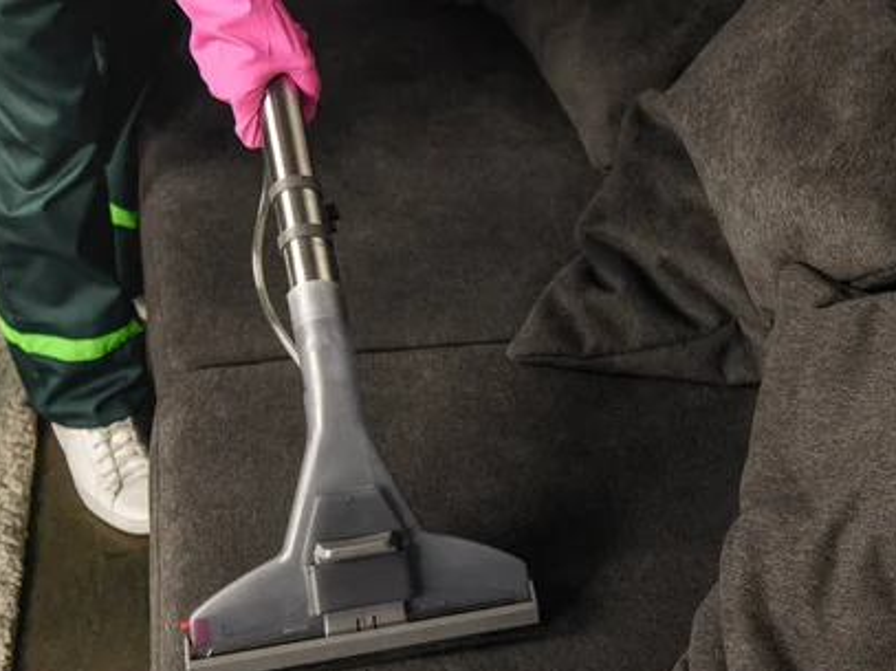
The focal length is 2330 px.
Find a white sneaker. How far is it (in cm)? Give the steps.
Pixel: (111, 474)
Edges: (84, 430), (144, 533)
Apparent span = sqrt((144 - 84)**2 + (533 - 430)**2) = 119 px
True span ~ 12.8 cm
Depth = focal length * true span / apparent span = 2330 * 12.8 / 119 = 250.6 cm
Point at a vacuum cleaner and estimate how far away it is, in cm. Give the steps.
Pixel: (342, 487)
Edges: (280, 78), (364, 654)
Apparent span = sqrt((364 - 280)**2 + (654 - 78)**2) = 582 px
True span ~ 45.4 cm
Depth = focal length * true span / apparent span = 2330 * 45.4 / 582 = 181.8 cm
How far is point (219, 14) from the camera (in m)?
1.960
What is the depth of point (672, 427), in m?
2.022
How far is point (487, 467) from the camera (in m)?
1.980
